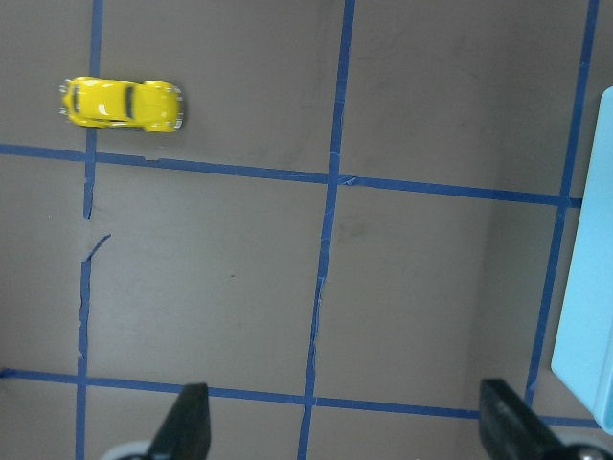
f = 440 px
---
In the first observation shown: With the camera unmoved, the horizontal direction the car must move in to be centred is right.
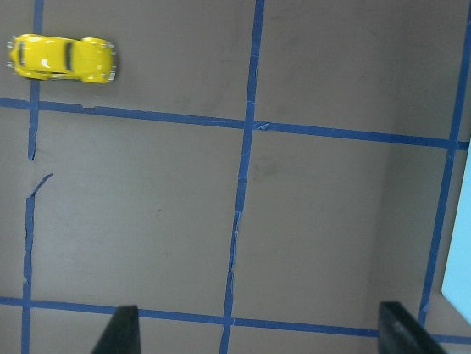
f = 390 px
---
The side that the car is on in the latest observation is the left.
